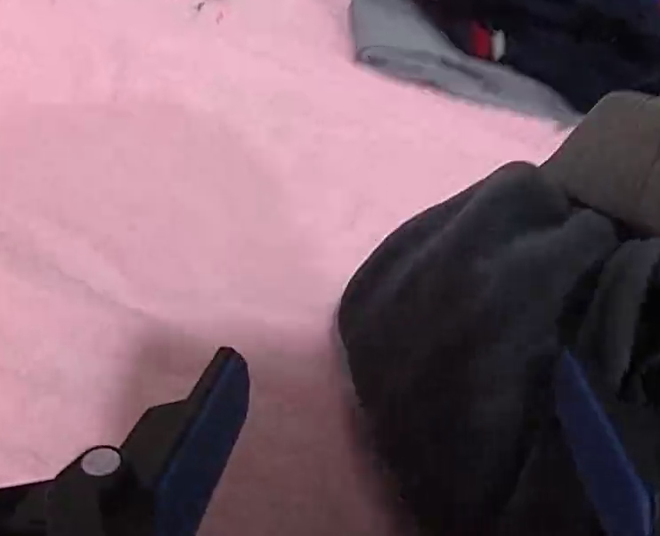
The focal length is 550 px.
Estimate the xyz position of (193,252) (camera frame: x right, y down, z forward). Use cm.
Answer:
(-5.5, -0.6, 21.6)

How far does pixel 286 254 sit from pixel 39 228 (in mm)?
104

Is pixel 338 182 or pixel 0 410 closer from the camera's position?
pixel 0 410

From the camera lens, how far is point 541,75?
347mm

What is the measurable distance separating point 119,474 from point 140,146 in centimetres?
19.0

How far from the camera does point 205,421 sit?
9.6cm

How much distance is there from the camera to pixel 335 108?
29.4 centimetres

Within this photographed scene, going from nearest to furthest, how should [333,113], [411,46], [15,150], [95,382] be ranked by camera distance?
[95,382] < [15,150] < [333,113] < [411,46]

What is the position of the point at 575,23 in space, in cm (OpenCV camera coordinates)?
(16.0, -16.0, 30.8)

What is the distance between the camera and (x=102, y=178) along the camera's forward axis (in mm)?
220

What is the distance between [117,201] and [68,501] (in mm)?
166

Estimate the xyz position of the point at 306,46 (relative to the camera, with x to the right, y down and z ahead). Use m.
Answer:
(-0.016, -0.135, 0.318)

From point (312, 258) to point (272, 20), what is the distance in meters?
0.180

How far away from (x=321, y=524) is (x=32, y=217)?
0.517 ft

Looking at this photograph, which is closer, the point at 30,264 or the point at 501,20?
the point at 30,264

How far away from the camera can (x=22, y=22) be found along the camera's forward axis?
0.253m

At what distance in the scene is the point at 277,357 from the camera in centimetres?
20.1

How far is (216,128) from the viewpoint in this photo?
257 mm

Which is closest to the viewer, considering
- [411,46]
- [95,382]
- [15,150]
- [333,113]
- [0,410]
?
[0,410]

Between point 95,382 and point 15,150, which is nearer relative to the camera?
point 95,382

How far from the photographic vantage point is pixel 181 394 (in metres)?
0.180

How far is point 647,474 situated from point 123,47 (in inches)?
11.70

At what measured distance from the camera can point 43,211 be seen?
20.1cm
